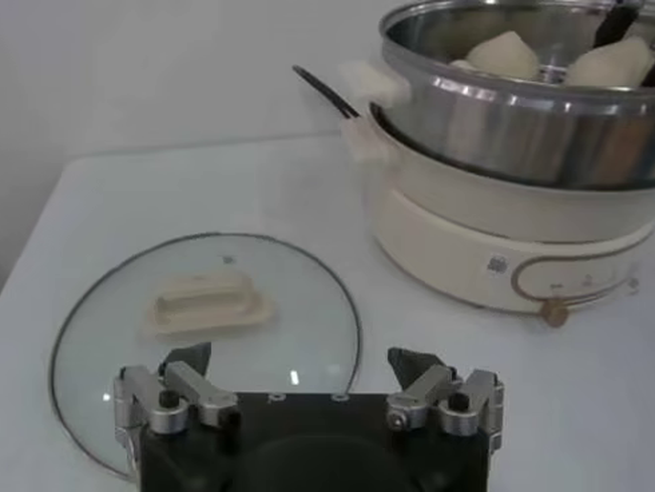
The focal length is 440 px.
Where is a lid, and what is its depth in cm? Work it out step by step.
Pixel: (238, 290)
Edge pixels: (51, 394), (342, 284)
Span in pixels = sqrt((342 - 51)^2 + (394 - 284)^2) = 311 px
Physical span ≈ 27.7 cm
Depth = focal length * physical span / span in pixels = 440 * 27.7 / 311 = 39.2 cm
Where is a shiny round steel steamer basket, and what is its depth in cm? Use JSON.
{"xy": [540, 134], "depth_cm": 30.6}
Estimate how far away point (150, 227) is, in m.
0.527
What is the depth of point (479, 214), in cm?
36.4
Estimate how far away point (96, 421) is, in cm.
33.6
